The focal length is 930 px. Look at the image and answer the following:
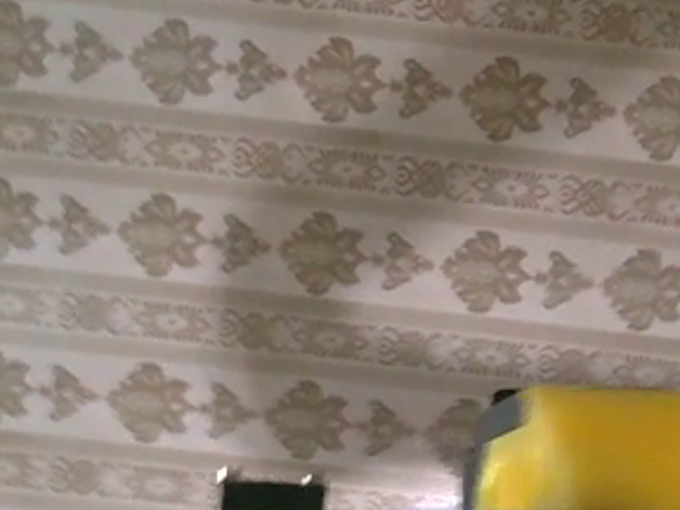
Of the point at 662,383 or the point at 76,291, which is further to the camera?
the point at 76,291

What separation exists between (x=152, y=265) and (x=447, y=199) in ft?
0.83

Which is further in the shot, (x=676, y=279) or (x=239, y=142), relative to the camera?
(x=239, y=142)

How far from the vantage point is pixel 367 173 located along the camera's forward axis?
783 millimetres

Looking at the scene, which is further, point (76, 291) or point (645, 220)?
point (76, 291)

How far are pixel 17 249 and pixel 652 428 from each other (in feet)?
2.54

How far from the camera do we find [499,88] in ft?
2.51

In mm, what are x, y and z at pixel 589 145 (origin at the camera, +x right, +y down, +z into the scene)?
(205, -91, 752)

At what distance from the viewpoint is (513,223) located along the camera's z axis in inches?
30.03

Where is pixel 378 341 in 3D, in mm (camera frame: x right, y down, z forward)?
(33, 73, 781)

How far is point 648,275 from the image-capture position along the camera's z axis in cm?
74.4

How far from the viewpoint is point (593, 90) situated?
2.467ft

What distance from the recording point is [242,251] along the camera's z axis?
799 millimetres

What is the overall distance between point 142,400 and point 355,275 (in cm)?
21.1

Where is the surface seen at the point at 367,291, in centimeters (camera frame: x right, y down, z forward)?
(2.4, 3.1, 78.3)

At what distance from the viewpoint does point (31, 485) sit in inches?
32.63

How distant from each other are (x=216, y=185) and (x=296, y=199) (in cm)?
6.7

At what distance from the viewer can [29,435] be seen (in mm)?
828

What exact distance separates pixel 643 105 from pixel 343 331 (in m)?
0.31

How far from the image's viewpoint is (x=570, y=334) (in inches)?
29.71

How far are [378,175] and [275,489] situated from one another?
1.954 feet
